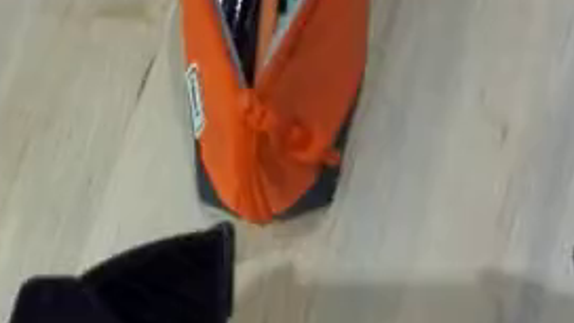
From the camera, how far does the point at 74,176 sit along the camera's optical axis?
45.6 centimetres

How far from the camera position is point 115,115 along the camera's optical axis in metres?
0.464

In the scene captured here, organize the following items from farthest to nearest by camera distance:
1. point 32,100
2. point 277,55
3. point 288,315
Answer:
point 32,100, point 288,315, point 277,55

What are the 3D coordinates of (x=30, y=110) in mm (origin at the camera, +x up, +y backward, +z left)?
(32, -471, 160)

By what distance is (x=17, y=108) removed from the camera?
472 mm

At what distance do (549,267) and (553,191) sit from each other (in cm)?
4.2

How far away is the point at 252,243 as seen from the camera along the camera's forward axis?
435mm

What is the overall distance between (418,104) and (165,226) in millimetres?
162

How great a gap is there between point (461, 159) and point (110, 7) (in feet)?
0.768

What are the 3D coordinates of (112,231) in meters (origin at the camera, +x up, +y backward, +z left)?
(-0.041, -0.445, 0.103)

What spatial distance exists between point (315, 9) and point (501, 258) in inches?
6.67

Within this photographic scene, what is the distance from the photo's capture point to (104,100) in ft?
1.533

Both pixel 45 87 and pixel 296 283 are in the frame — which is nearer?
pixel 296 283

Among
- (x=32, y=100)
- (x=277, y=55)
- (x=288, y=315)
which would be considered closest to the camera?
(x=277, y=55)

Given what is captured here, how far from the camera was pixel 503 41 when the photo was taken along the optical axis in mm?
453

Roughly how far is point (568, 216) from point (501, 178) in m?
0.040

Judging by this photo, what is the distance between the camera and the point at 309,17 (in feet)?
1.192

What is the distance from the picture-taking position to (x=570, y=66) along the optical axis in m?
0.445

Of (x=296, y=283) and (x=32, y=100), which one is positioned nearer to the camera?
(x=296, y=283)

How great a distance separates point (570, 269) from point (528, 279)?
22 mm

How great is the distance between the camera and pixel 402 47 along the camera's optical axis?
18.04 inches

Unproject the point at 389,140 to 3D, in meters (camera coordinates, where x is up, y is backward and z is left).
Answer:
(0.012, -0.444, -0.058)
